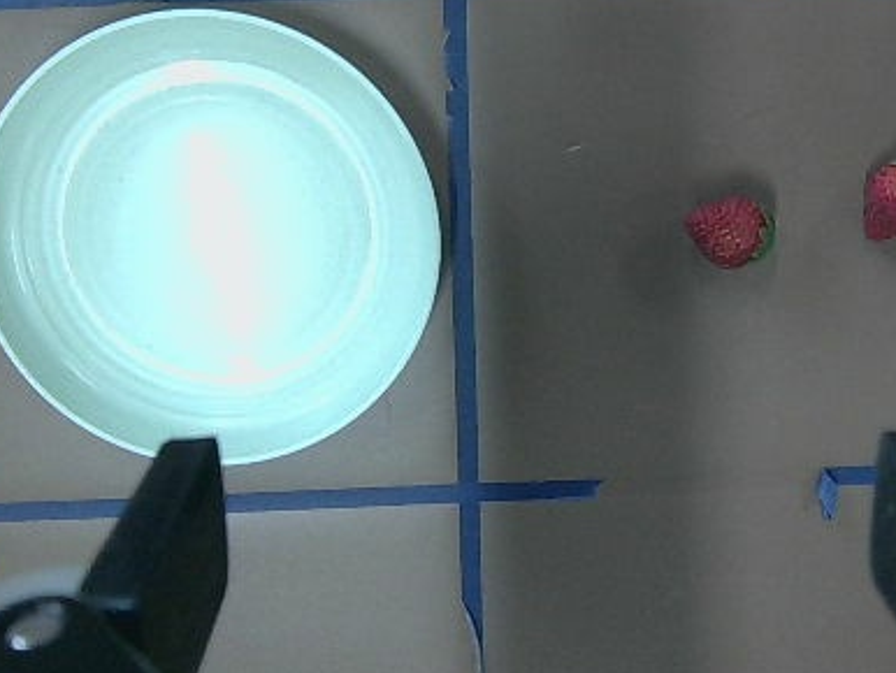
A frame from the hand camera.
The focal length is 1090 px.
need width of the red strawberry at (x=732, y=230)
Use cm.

3.2

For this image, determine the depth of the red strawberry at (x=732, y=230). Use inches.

17.9

